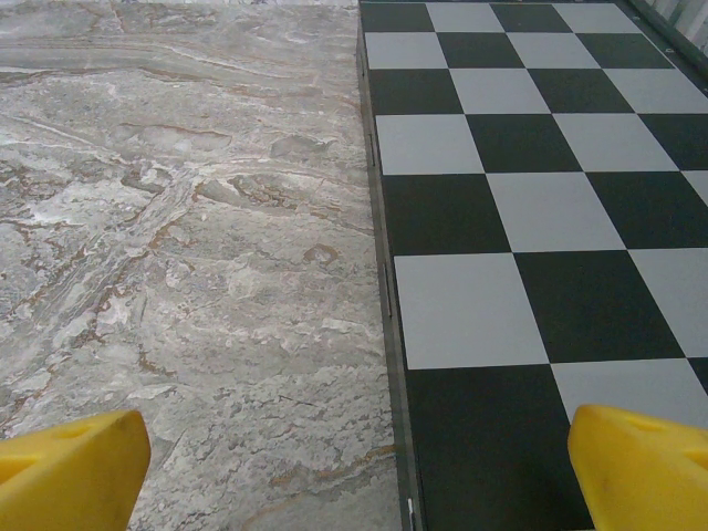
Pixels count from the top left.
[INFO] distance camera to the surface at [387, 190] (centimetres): 16
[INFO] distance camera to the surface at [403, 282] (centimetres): 14
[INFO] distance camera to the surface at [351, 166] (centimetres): 23
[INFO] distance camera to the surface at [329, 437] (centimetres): 15
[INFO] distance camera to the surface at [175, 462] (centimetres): 14
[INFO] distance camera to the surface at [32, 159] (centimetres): 23
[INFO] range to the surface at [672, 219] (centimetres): 16
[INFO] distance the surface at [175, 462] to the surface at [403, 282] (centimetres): 9
